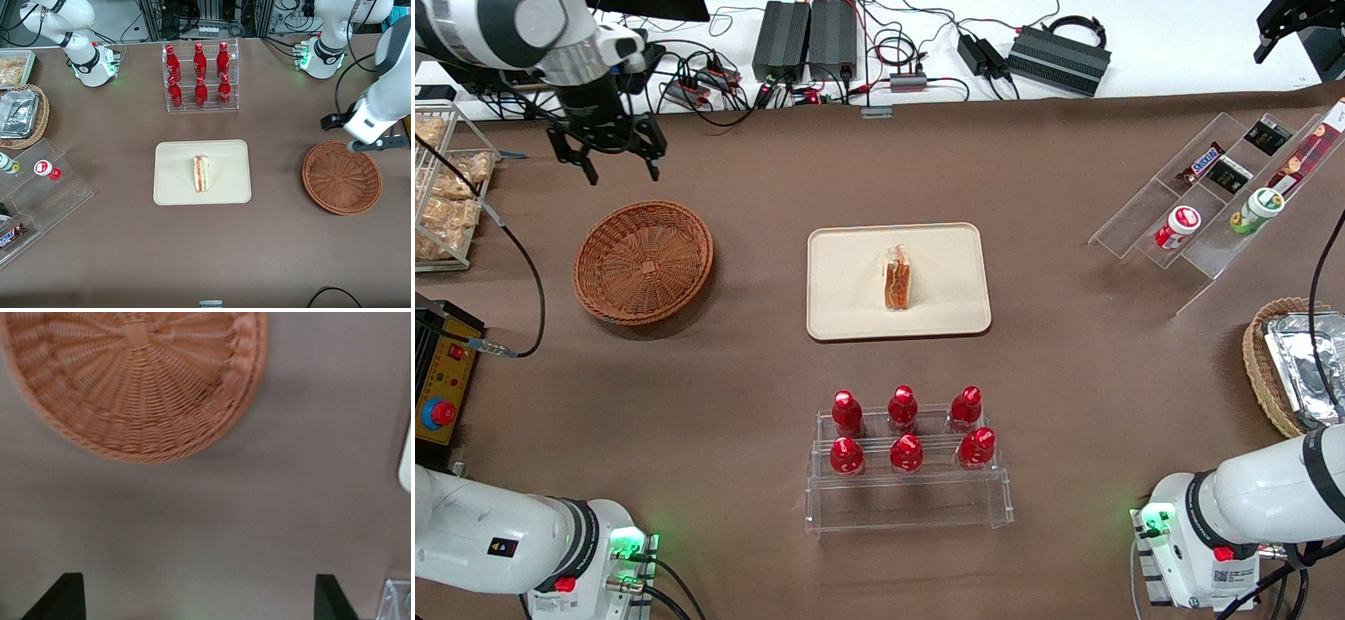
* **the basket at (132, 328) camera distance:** 46.1 centimetres
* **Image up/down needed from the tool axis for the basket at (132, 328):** up
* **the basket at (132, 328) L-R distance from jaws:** 10.3 centimetres left
